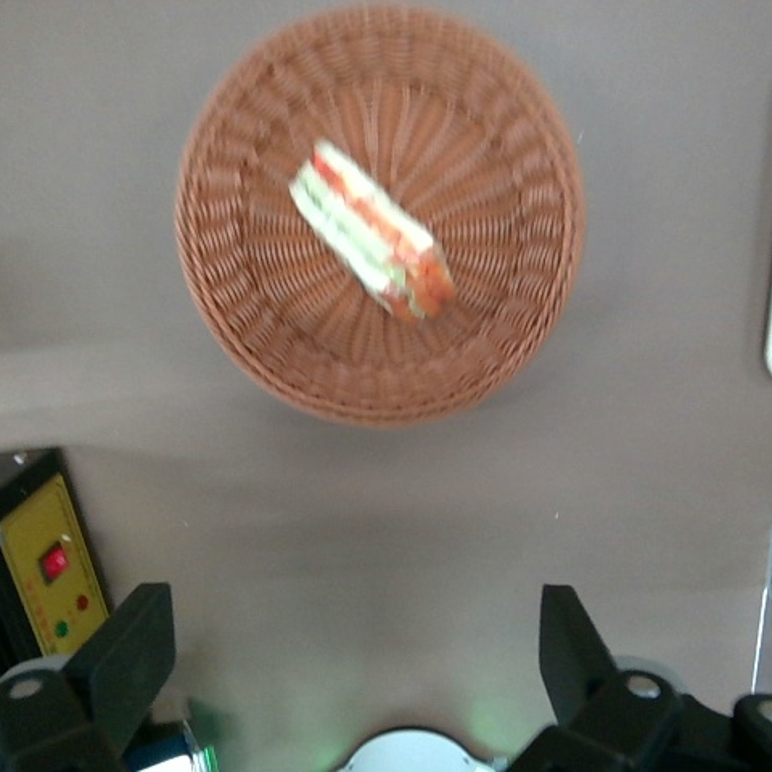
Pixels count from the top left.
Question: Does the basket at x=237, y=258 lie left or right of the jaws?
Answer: left

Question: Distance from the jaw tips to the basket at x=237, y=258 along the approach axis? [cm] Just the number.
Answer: 34.6

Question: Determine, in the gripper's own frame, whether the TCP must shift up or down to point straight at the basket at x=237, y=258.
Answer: up

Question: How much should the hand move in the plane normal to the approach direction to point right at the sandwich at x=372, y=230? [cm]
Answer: 0.9 to the left, 11.6 up

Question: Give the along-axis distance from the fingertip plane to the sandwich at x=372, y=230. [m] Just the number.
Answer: 0.254

